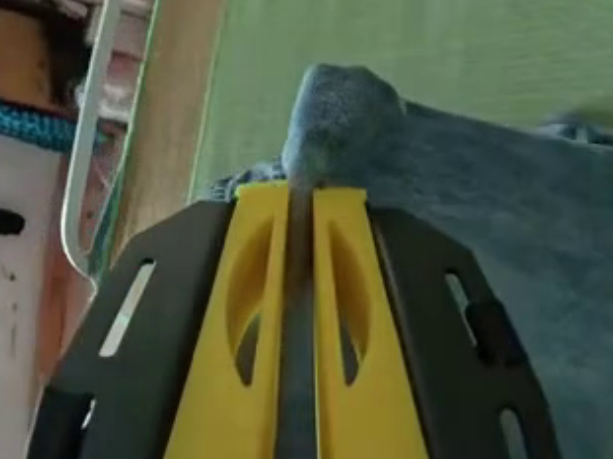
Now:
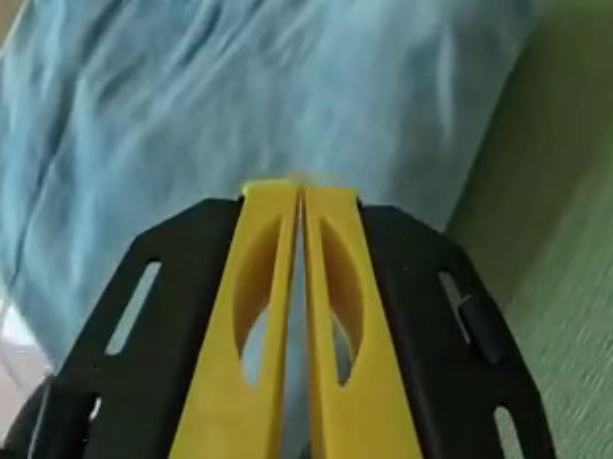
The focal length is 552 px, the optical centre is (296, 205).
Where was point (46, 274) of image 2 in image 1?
hidden
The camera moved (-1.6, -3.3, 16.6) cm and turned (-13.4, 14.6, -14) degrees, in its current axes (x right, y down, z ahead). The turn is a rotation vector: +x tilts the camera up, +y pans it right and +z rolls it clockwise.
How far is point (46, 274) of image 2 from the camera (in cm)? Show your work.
In image 1: hidden, so can't triangulate
Depth ≈ 34.3 cm
